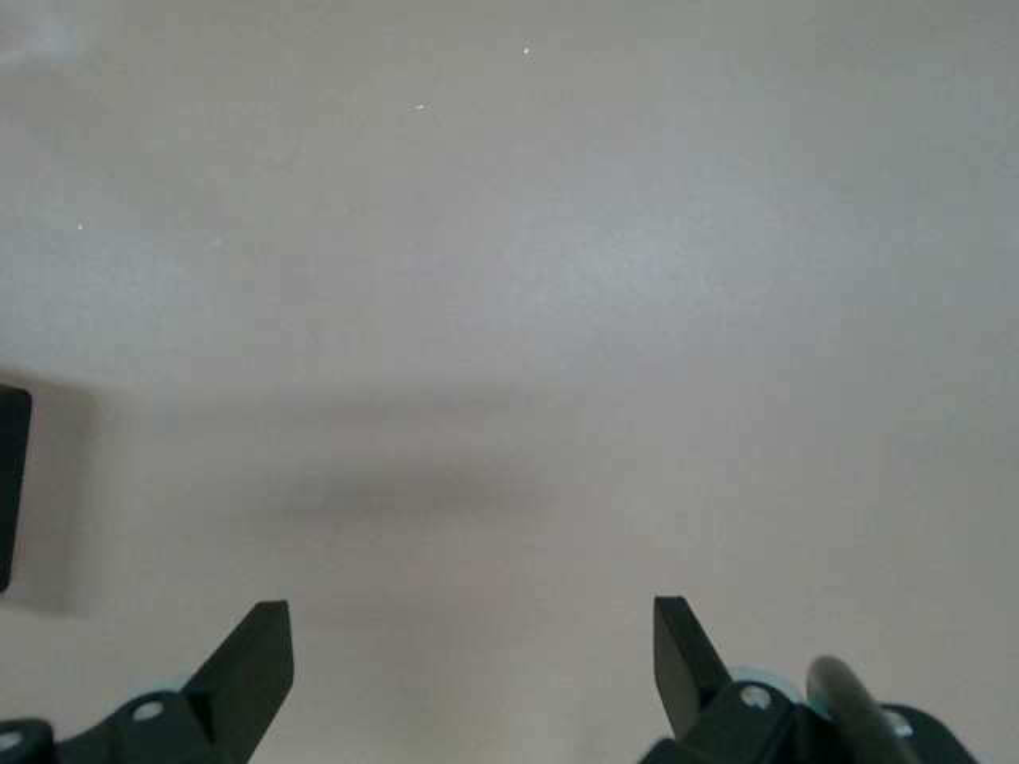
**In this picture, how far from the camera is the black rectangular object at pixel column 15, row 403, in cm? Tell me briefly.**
Maybe 61.0 cm.

